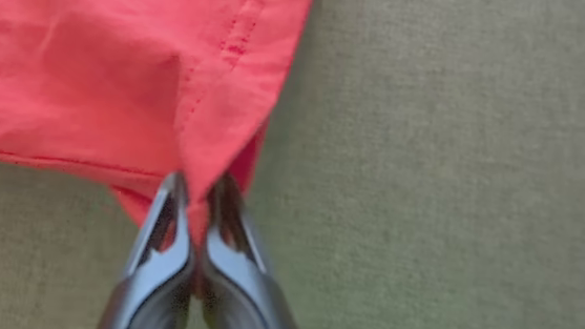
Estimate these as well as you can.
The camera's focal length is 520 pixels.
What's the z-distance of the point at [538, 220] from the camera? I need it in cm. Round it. 18 cm
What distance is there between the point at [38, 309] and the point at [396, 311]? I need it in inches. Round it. 4 in
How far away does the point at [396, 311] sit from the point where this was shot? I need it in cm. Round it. 17 cm
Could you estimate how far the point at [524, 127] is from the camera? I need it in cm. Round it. 19 cm
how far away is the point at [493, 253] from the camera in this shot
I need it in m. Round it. 0.17 m
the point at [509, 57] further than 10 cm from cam yes
